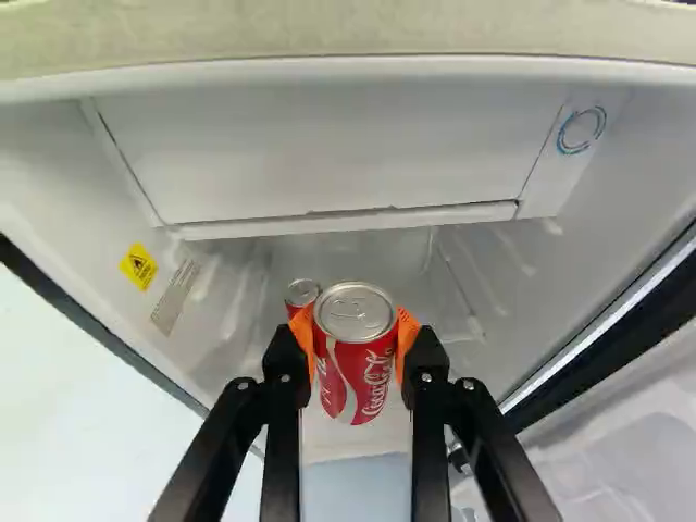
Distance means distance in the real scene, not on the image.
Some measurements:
Prompt: Calculate the distance from point (552,243) to point (479,340).
Response: 21.7 centimeters

Prompt: Range to point (145,253)?
Response: 21.3 centimeters

Prompt: Tell me the distance between the camera and point (195,218).
Response: 21.7 centimeters

Prompt: Point (552,243): less than 15 centimeters from camera? Return a boolean.
Response: false

Prompt: Distance from camera: which is greater, point (479,340) or point (646,472)?
Response: point (479,340)

